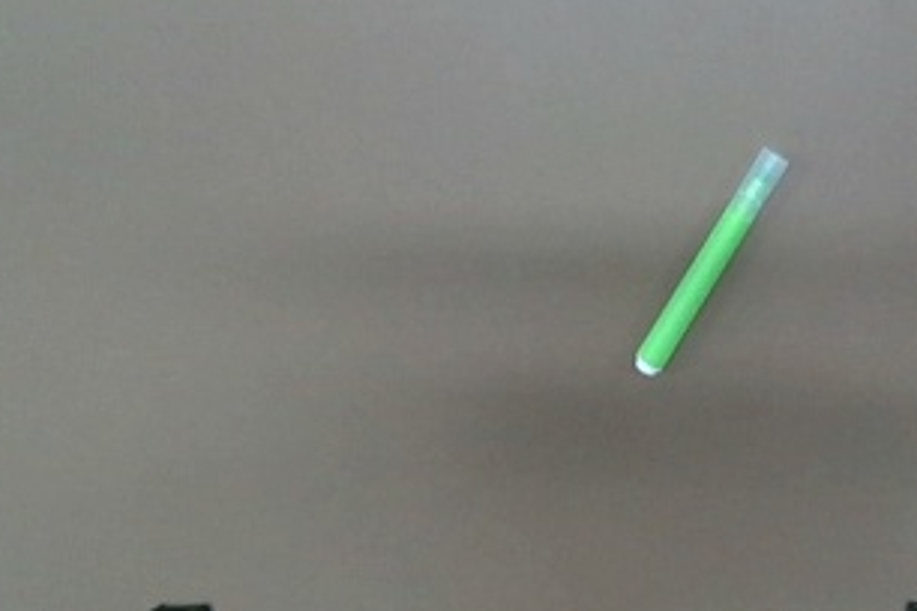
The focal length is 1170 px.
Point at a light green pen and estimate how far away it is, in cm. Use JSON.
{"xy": [669, 327], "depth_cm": 59.3}
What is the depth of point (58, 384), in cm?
62.9
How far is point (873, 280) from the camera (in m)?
0.59
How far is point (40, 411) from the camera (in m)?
0.63
